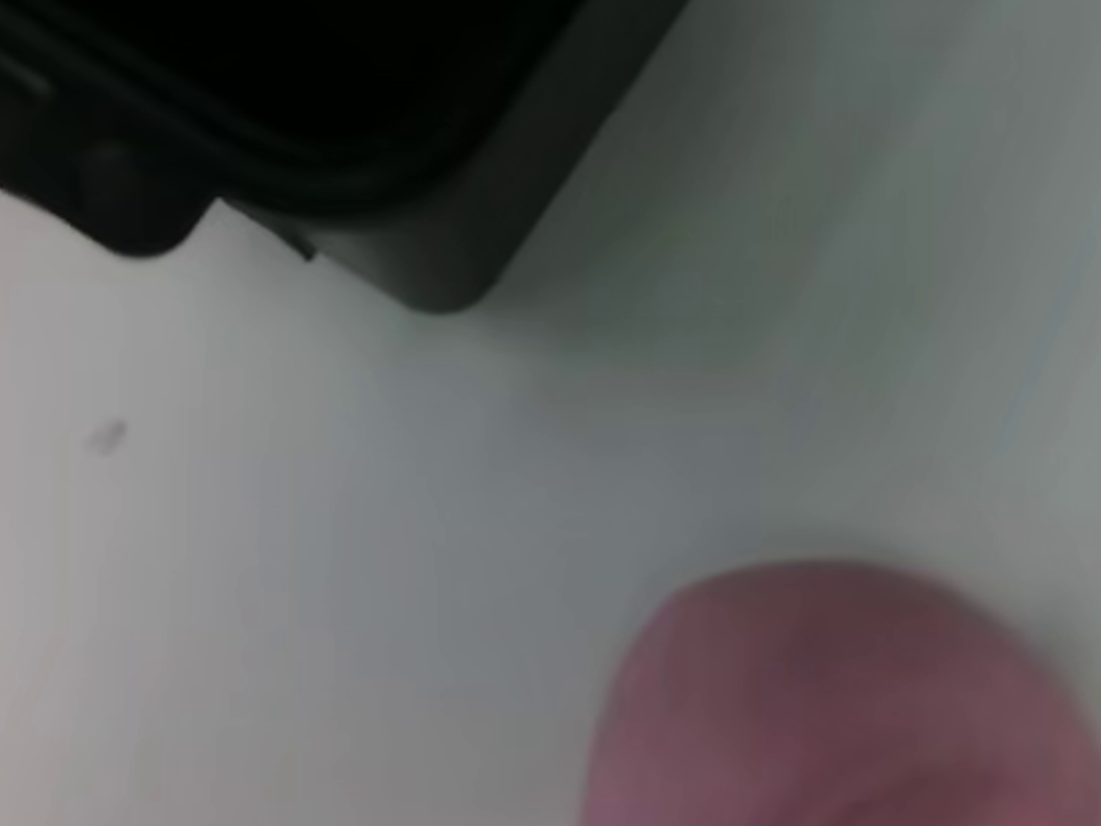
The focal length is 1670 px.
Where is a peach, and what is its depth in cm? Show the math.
Position in the image: (845, 740)
Edges: (600, 724), (1088, 724)
Span in the image = 1088 - 600 = 488 px
Physical span ≈ 6.7 cm
Distance from the camera = focal length × physical span / span in the image = 1670 × 6.7 / 488 = 22.9 cm
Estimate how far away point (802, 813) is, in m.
0.227
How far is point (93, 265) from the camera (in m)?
0.260
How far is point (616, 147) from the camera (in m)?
0.255
